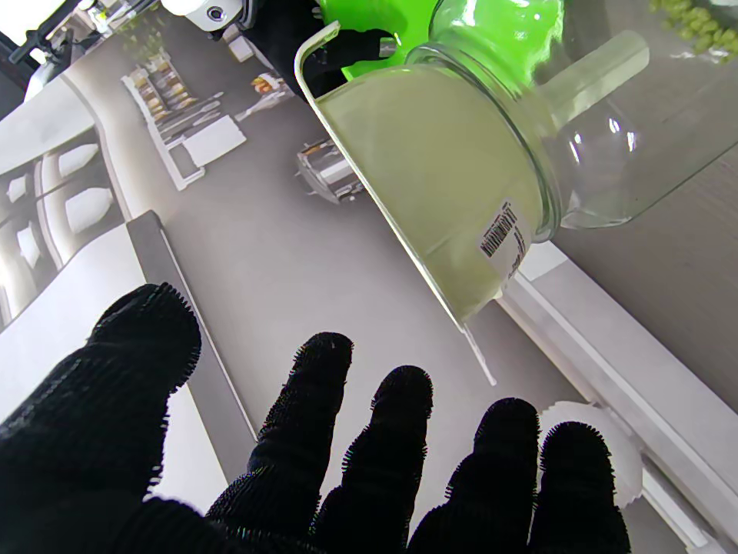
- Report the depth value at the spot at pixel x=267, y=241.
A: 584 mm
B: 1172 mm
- A
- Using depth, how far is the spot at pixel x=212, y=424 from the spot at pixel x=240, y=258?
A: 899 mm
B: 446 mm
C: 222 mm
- C
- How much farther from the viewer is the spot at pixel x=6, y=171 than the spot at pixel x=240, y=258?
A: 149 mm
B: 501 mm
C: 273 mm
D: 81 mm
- A
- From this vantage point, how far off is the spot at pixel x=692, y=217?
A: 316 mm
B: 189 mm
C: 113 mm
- A
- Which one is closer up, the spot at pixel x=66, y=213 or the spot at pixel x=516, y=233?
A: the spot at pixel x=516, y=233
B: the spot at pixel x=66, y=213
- A
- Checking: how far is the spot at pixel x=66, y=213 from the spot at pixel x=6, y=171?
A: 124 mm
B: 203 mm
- B
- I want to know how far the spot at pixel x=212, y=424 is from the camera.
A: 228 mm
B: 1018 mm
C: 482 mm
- C
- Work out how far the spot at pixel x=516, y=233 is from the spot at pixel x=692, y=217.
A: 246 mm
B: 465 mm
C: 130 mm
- A
